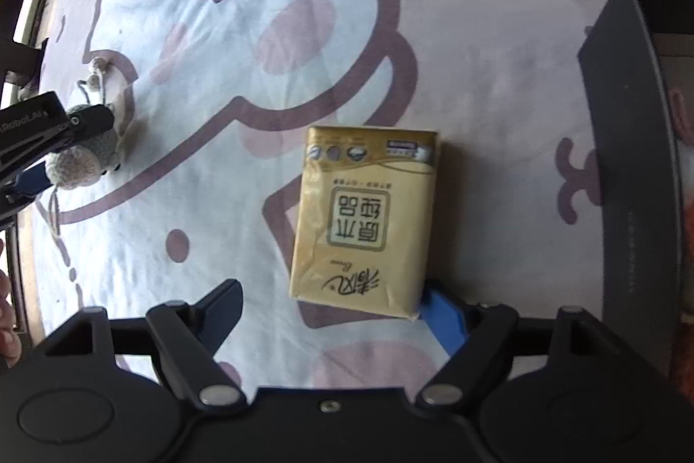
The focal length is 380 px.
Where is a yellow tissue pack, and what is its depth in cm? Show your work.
Location: (367, 182)
Edge pixels: (354, 309), (374, 128)
Size in pixels = sqrt((374 - 354)^2 + (309 - 128)^2) = 182 px
Actual size: about 6.0 cm
Depth = focal length * actual size / size in pixels = 380 * 6.0 / 182 = 12.5 cm
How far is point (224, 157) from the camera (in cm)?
20.0
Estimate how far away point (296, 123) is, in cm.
18.3
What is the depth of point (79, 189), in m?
0.266
